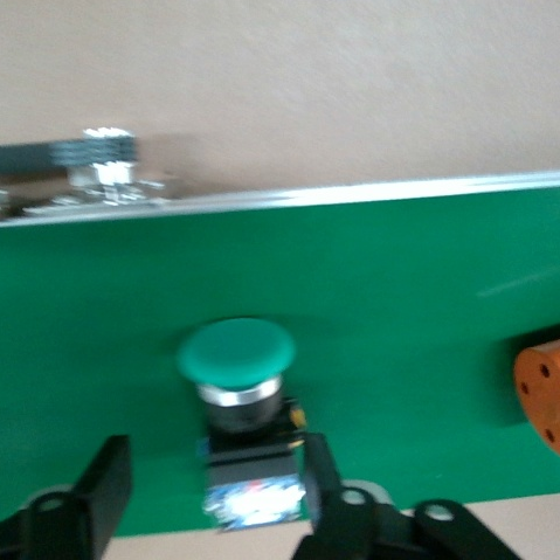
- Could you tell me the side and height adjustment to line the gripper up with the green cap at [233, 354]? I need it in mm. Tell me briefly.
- It needs 6 mm right and 35 mm up.
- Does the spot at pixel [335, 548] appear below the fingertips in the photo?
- Yes.
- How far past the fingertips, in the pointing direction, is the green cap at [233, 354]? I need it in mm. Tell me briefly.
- 8 mm from the fingertips.
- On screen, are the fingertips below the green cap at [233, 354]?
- Yes.
